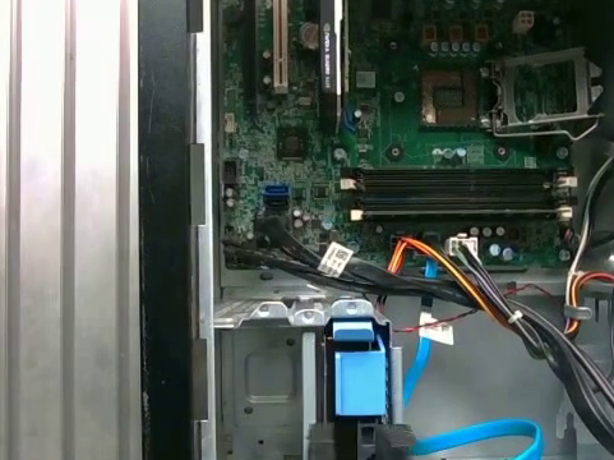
Depth to the spot at (226, 362), please.
A: 76.8 cm
B: 164.1 cm
C: 35.9 cm
C: 35.9 cm

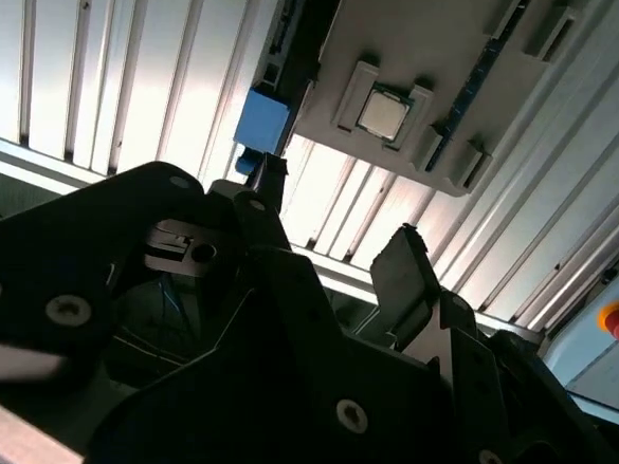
Depth to the spot at (382, 387), please.
A: 8.0 cm
B: 4.0 cm
C: 5.7 cm
A: 8.0 cm

